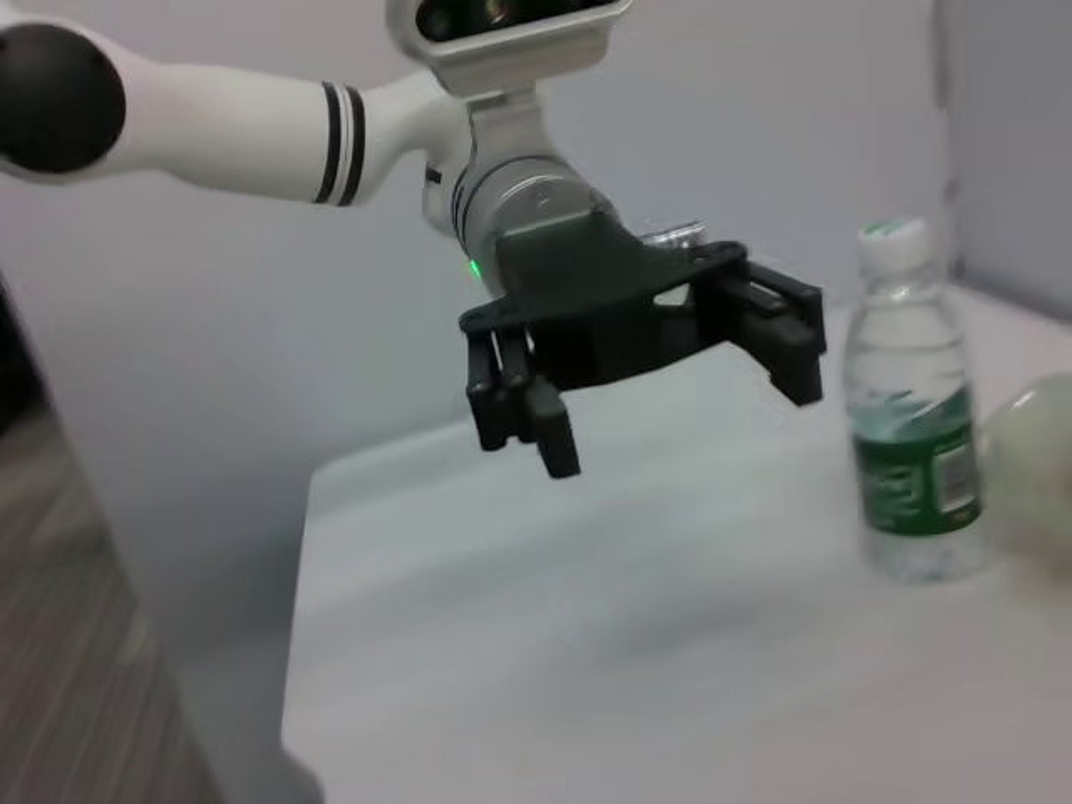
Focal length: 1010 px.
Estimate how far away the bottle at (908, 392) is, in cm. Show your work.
True size ≈ 18.4 cm
Edges: (886, 223), (934, 581)
Size in pixels = √((934 - 886)² + (581 - 223)²) = 361 px
Depth = focal length · true size / size in pixels = 1010 · 18.4 / 361 = 51.5 cm
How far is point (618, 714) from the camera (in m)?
0.484
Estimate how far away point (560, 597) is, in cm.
59.4
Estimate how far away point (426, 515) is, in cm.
74.4
